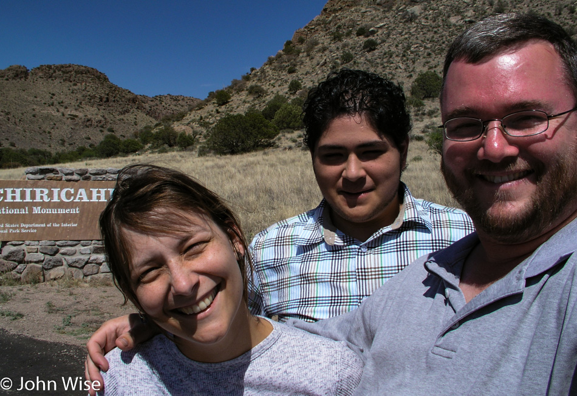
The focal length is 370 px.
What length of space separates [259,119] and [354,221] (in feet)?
74.3

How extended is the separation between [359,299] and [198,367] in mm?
778

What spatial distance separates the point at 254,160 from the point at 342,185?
14.3 metres

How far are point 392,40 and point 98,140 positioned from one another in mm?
50746

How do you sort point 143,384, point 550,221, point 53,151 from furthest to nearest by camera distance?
point 53,151 → point 143,384 → point 550,221

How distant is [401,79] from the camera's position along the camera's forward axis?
32.9m

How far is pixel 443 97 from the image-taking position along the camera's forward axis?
1.41 metres

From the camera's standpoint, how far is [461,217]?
1896 mm

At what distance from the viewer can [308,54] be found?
4866cm

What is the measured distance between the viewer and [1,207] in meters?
5.91

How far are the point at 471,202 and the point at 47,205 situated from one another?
21.8 feet

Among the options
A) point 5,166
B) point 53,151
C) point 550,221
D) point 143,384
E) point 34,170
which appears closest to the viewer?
point 550,221

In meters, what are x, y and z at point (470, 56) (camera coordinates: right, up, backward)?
(0.62, 0.48, -1.26)

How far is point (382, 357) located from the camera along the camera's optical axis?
1236 mm

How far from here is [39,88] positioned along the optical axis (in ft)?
229

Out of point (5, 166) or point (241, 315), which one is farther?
point (5, 166)

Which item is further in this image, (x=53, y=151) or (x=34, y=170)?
(x=53, y=151)

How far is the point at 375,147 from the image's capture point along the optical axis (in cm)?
184

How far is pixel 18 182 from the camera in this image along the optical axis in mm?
5953

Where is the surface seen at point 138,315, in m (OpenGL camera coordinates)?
(-0.64, -0.50, -1.58)

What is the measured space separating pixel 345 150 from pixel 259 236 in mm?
711

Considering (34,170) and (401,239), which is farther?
(34,170)

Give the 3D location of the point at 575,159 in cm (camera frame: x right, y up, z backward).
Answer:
(85, 11, -110)
